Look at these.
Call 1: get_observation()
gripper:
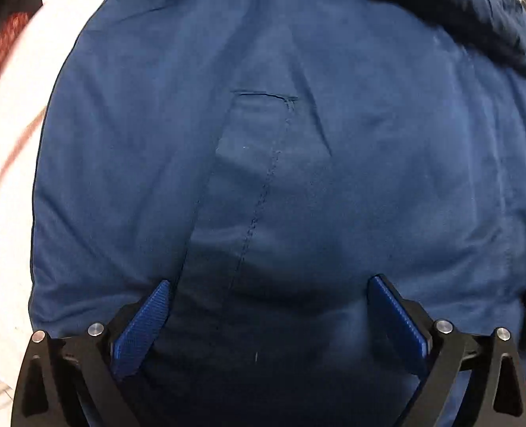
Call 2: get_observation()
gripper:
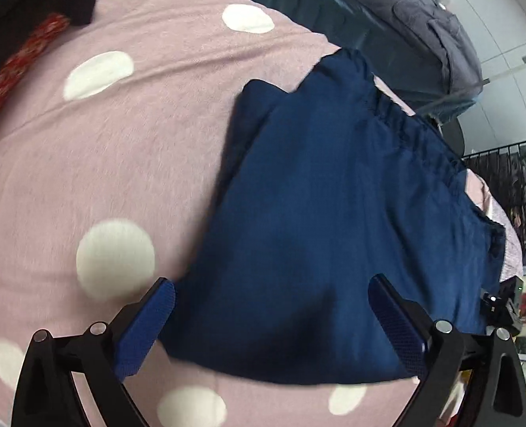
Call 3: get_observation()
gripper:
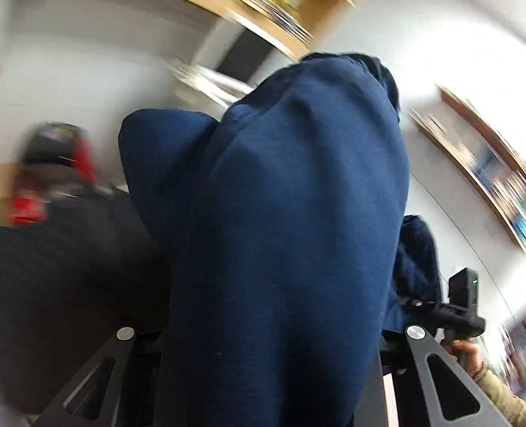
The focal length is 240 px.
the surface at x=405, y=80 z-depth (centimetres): 151.6
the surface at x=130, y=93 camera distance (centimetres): 101.8
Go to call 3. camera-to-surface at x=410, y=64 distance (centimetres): 146.1
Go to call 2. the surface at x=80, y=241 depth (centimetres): 15.4
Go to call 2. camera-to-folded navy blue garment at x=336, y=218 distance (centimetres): 16.4
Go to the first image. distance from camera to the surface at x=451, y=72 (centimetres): 11.6
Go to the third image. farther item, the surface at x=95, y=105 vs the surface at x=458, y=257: surface at x=458, y=257
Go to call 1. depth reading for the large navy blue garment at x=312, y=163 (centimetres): 11.5
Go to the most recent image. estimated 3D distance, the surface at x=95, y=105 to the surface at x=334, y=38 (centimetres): 218.2
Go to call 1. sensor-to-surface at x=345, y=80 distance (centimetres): 11.7
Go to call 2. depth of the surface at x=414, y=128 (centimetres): 19.8
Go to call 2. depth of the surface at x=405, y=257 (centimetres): 18.4
